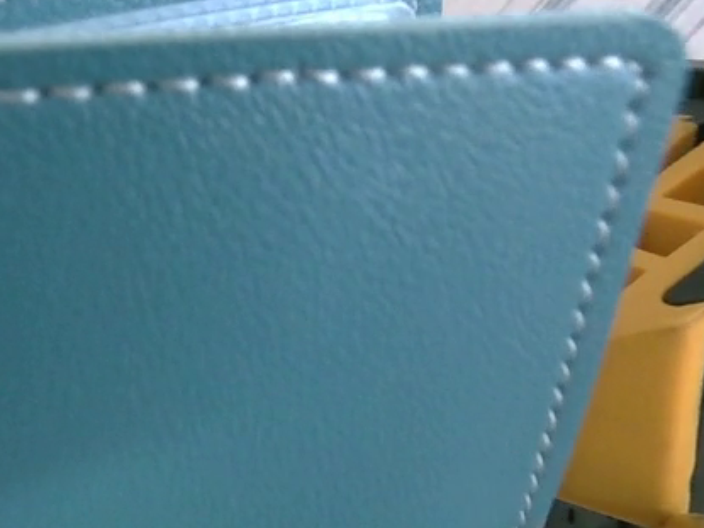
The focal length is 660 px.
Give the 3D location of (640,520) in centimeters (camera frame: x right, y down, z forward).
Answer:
(4.0, 3.6, 9.2)

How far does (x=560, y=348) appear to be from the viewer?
6.3 cm

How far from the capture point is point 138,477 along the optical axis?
2.28 inches

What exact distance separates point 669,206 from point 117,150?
3.18 inches

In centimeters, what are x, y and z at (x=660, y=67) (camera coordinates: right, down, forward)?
(2.3, -1.5, 5.2)

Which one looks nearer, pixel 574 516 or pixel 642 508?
pixel 642 508

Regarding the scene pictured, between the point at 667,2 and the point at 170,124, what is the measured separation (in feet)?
2.134

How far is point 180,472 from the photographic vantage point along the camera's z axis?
0.059m

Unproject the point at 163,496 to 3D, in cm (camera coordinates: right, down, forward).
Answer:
(-1.8, 2.2, 6.0)

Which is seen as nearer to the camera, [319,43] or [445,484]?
[319,43]

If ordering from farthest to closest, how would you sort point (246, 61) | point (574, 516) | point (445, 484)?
point (574, 516) > point (445, 484) > point (246, 61)

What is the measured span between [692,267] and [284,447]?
0.058 meters

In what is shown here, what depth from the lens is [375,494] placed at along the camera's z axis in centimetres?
6.6

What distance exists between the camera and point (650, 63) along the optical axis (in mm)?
52

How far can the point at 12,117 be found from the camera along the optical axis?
0.043 meters

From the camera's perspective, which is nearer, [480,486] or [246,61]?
[246,61]

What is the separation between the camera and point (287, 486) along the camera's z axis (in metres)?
0.062

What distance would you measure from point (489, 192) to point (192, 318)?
0.026 meters

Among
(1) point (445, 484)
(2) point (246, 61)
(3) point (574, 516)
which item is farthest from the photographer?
(3) point (574, 516)

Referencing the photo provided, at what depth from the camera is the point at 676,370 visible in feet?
0.268

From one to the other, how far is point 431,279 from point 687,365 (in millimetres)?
44

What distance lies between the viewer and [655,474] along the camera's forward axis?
0.088 metres
